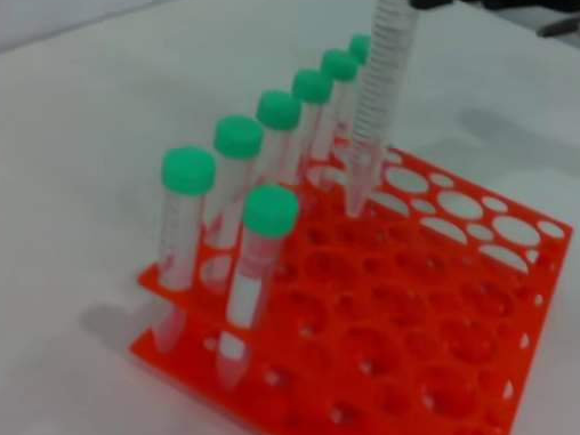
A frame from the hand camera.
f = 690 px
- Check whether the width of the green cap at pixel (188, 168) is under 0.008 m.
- No
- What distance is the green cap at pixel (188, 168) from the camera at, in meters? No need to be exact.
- Estimated at 0.27 m.
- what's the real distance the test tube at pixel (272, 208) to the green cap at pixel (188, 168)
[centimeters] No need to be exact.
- Around 4 cm.
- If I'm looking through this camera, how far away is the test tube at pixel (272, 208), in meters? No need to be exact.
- Looks like 0.26 m.
